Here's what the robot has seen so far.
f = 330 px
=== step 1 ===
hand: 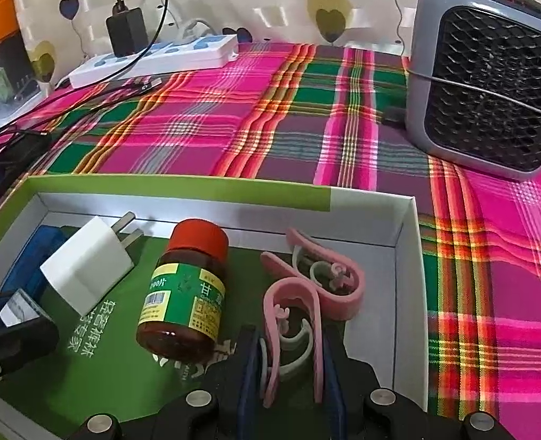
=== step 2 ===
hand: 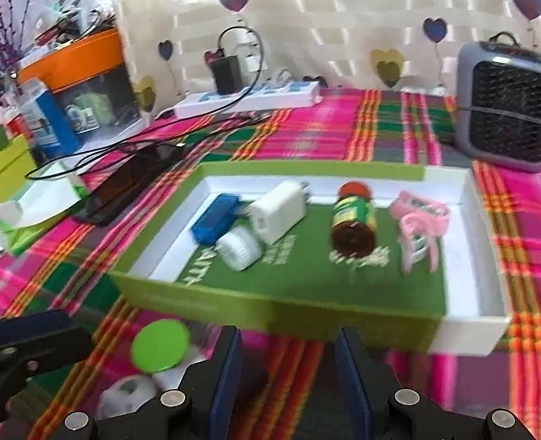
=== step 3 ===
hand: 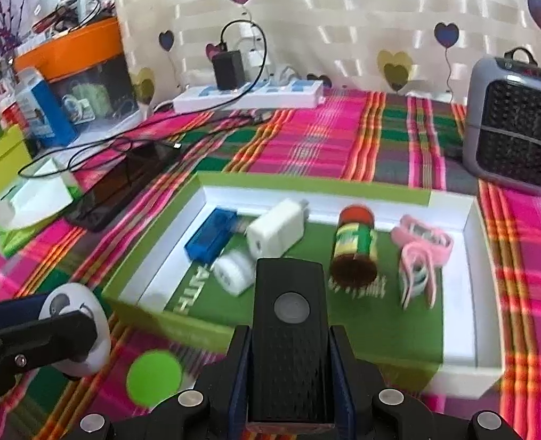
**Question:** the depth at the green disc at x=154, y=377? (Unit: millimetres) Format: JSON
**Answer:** {"answer_mm": 150}

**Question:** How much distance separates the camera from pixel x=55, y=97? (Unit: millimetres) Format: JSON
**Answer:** {"answer_mm": 526}

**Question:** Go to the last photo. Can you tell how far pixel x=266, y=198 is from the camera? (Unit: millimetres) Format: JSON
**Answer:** {"answer_mm": 284}

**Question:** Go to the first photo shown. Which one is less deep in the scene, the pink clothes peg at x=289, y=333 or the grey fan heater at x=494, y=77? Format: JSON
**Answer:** {"answer": "pink clothes peg"}

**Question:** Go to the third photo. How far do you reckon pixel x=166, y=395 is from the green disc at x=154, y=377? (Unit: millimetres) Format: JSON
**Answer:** {"answer_mm": 13}

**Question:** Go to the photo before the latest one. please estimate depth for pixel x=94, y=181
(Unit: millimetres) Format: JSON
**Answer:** {"answer_mm": 416}

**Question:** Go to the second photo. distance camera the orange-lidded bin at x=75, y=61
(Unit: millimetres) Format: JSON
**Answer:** {"answer_mm": 476}

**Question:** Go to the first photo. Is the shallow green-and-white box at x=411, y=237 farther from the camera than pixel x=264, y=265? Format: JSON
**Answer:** {"answer": false}

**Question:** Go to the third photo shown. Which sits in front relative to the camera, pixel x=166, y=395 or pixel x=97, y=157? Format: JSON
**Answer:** {"answer": "pixel x=166, y=395"}

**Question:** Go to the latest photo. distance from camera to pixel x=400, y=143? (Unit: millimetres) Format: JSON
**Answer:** {"answer_mm": 367}

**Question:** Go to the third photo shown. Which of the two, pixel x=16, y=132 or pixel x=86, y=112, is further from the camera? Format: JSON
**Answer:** {"answer": "pixel x=86, y=112"}

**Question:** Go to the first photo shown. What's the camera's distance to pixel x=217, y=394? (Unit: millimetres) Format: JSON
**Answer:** {"answer_mm": 78}

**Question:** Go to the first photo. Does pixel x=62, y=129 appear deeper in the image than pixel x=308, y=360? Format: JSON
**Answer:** {"answer": true}

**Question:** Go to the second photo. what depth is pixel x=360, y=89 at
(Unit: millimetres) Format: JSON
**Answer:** {"answer_mm": 549}

